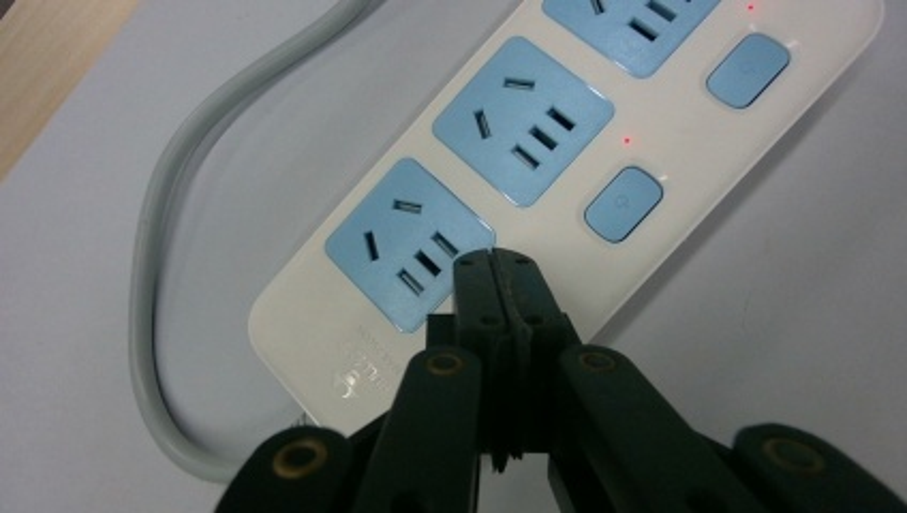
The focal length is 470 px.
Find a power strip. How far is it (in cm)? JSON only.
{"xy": [621, 101], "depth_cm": 11.2}
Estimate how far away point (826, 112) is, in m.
0.130
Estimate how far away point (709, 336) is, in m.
0.129
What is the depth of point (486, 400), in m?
0.077
